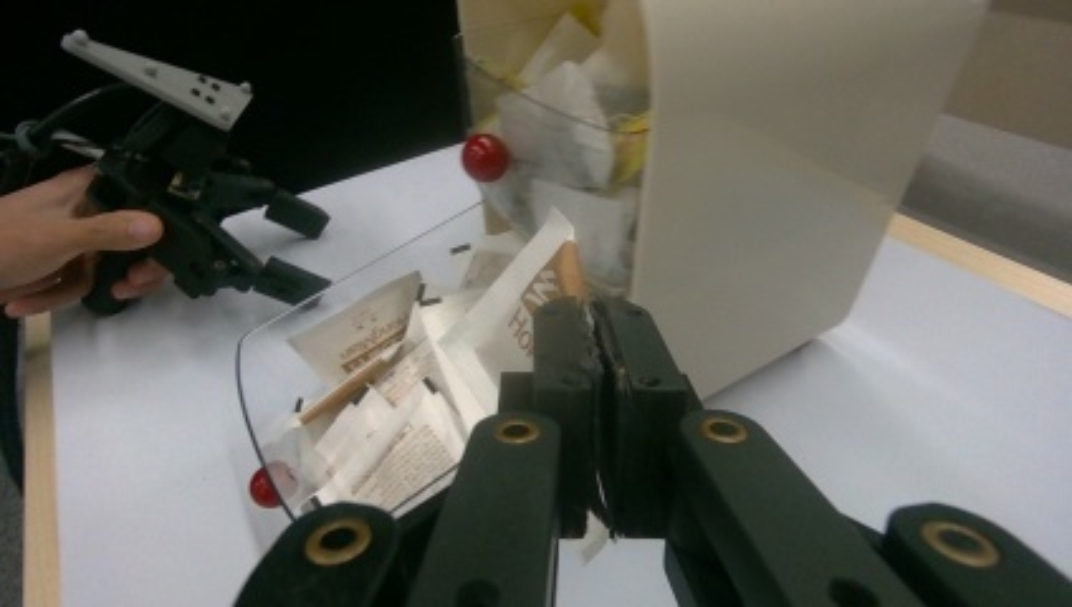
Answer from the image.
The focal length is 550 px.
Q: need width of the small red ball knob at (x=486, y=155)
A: 1.6 centimetres.
